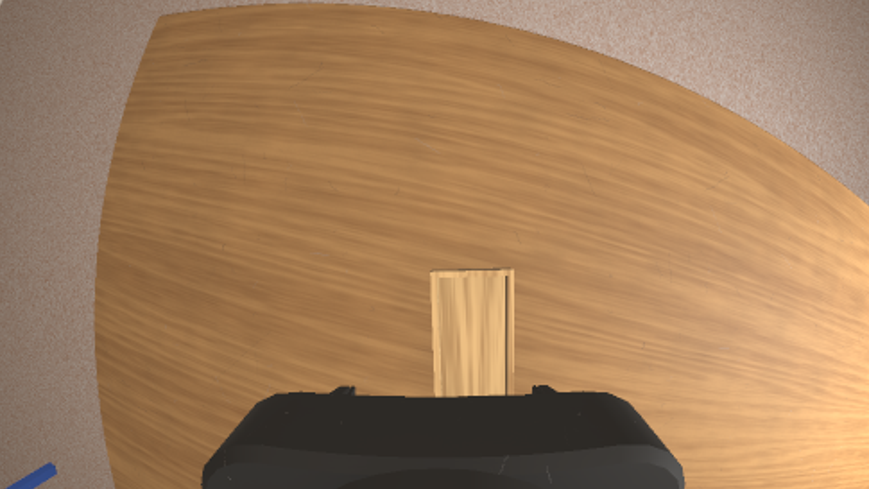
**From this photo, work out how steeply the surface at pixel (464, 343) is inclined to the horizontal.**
0 degrees

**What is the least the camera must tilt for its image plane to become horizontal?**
3 degrees

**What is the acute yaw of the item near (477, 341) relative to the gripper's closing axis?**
89 degrees

